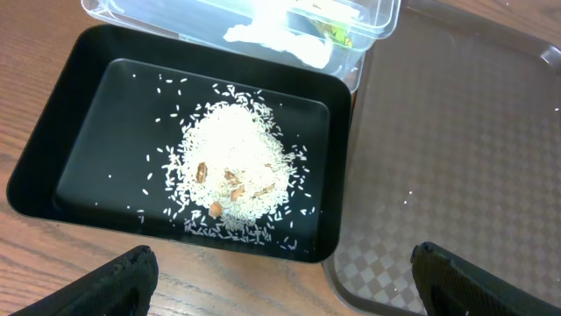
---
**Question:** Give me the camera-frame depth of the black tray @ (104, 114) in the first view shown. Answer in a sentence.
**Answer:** The estimated depth of the black tray @ (104, 114) in the first view shown from the camera is 288 mm.

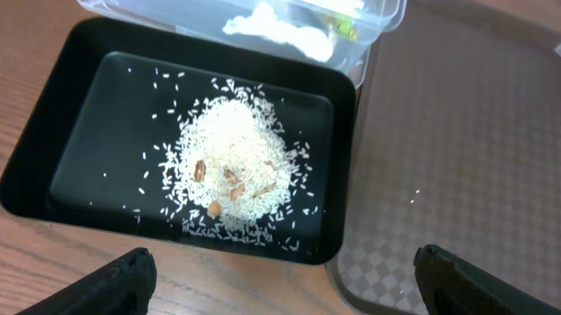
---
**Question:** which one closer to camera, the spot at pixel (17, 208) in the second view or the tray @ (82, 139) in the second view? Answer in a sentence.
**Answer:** Out of the spot at pixel (17, 208) in the second view and the tray @ (82, 139) in the second view, closest to the camera is the spot at pixel (17, 208) in the second view.

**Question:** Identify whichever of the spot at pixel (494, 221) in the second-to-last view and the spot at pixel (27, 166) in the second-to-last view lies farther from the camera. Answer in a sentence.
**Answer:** Out of the spot at pixel (494, 221) in the second-to-last view and the spot at pixel (27, 166) in the second-to-last view, the one further from the camera is the spot at pixel (494, 221) in the second-to-last view.

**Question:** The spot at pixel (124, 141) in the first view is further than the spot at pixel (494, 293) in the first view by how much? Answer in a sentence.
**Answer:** The range offset of the spot at pixel (124, 141) in the first view beyond the spot at pixel (494, 293) in the first view is 223 mm.

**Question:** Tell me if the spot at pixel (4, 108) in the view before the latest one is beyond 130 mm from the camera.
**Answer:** Yep

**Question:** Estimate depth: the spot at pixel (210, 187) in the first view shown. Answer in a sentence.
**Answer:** The distance from the camera to the spot at pixel (210, 187) in the first view shown is 280 mm.

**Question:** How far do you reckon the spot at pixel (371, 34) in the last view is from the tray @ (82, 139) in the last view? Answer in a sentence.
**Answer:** Measured in 3D, the distance from the spot at pixel (371, 34) in the last view to the tray @ (82, 139) in the last view is 282 mm.

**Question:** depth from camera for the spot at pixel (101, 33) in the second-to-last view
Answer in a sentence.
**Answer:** The scene depth at the spot at pixel (101, 33) in the second-to-last view is 281 mm.

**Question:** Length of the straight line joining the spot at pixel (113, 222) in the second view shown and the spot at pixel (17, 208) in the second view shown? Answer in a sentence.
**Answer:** The Euclidean distance from the spot at pixel (113, 222) in the second view shown to the spot at pixel (17, 208) in the second view shown measures 67 mm.

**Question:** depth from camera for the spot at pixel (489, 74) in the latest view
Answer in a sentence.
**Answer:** Looking through the camera, the spot at pixel (489, 74) in the latest view is about 371 mm away.

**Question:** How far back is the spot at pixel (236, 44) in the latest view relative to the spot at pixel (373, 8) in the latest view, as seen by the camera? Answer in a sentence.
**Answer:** With the spot at pixel (373, 8) in the latest view set to zero depth, the spot at pixel (236, 44) in the latest view sits at 82 mm.

